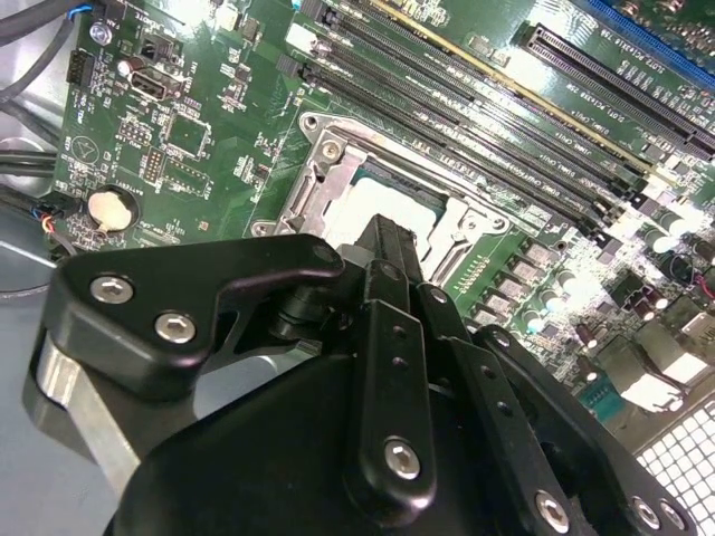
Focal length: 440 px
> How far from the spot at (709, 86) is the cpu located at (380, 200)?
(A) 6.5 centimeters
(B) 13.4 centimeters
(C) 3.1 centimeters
B
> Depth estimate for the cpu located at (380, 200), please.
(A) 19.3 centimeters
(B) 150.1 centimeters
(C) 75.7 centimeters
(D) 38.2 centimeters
A
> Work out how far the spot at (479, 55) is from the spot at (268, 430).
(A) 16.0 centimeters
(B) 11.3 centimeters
A
